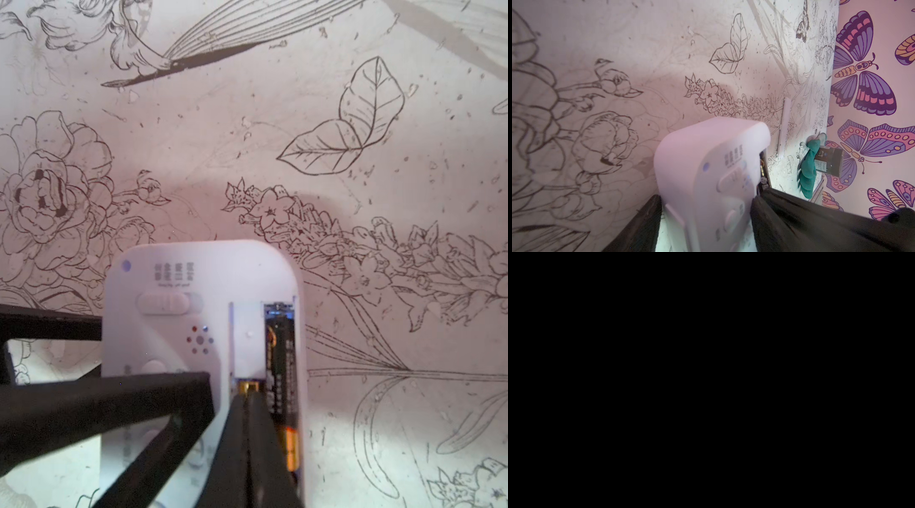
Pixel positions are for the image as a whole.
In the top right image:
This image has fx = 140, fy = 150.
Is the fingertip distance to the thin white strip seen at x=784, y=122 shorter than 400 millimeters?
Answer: Yes.
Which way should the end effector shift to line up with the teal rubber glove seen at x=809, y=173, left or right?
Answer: Right.
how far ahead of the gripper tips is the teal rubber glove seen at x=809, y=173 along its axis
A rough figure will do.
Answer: 176 millimeters.
